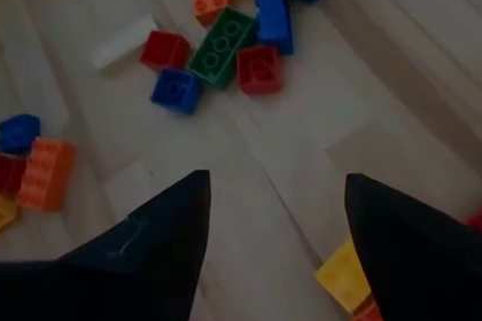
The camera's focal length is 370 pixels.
**With the camera held level facing north, which way from centre lies the yellow brick at x=341, y=274, east or west?**
east

**If the robot kept only the left half of the image, would the yellow brick at x=341, y=274 still be visible?**
no

